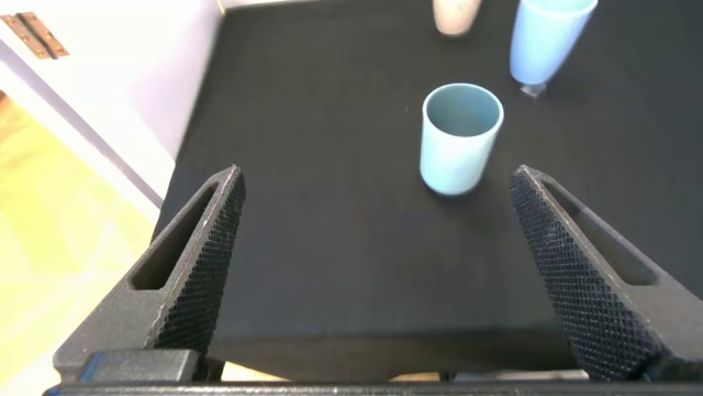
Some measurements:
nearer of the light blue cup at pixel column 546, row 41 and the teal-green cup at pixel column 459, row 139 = The teal-green cup
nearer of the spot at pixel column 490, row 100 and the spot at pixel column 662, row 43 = The spot at pixel column 490, row 100
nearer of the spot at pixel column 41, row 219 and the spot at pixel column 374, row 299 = The spot at pixel column 374, row 299
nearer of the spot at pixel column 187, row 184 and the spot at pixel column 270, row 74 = The spot at pixel column 187, row 184
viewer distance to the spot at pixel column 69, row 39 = 32.5 centimetres
